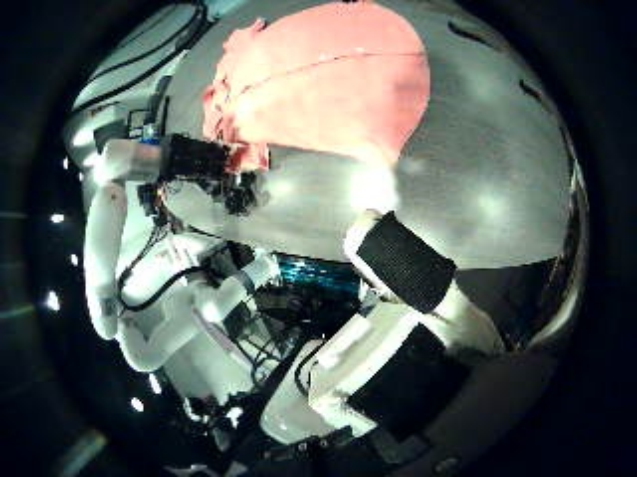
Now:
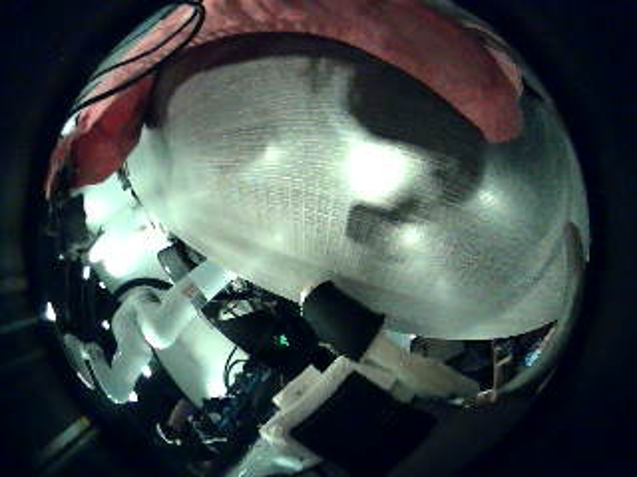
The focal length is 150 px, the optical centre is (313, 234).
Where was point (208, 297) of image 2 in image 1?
[256, 285]
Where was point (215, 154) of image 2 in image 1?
[293, 188]
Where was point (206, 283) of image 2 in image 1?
[255, 274]
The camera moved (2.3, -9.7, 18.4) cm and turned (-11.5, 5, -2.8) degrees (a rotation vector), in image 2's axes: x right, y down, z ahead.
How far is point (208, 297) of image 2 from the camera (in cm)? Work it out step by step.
Same point in image 1: (256, 285)
Lens distortion: too large to triangulate
Estimated depth ≈ 33.1 cm
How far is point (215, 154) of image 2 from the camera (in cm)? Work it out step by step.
Same point in image 1: (293, 188)
Lens distortion: too large to triangulate
Estimated depth ≈ 11.2 cm
